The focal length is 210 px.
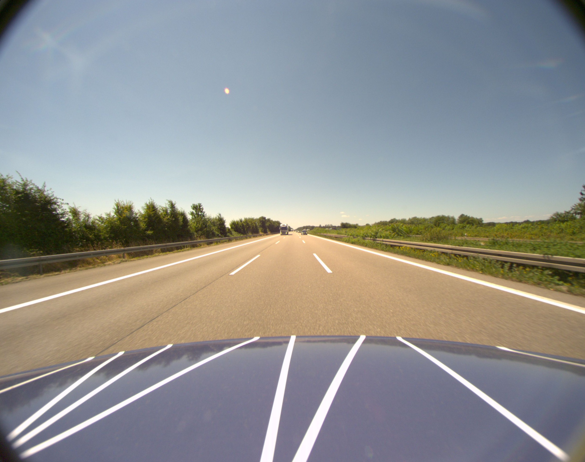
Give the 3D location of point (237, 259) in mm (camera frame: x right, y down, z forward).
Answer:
(-3304, 1572, 12146)

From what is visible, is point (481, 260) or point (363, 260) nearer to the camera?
point (481, 260)

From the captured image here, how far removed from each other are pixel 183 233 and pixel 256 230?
4482cm

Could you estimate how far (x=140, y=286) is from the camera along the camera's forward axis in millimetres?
6571

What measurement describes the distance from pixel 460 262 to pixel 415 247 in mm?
2789

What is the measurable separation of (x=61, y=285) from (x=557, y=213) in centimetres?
12349

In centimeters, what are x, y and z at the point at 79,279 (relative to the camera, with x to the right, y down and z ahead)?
(-825, 179, 790)

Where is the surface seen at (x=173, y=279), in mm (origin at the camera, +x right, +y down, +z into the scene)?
(-4346, 1672, 7460)

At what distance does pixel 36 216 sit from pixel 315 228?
2526 inches

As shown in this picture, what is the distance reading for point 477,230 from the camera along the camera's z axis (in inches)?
1437

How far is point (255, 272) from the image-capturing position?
8346 mm

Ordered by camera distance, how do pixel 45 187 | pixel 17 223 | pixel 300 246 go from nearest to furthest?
pixel 17 223 < pixel 45 187 < pixel 300 246

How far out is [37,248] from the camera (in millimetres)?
10450

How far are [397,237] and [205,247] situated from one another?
60.9ft

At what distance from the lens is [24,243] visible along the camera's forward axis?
9.90 metres

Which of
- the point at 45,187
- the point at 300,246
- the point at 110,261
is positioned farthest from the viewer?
the point at 300,246

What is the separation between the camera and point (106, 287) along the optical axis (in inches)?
259

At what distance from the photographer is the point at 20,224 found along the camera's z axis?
9.98 metres

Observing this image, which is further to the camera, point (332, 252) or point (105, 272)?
point (332, 252)

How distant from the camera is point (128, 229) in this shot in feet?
55.1

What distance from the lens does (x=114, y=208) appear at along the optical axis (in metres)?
15.6

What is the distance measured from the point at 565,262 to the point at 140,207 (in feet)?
82.5

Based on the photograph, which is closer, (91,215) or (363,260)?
(363,260)
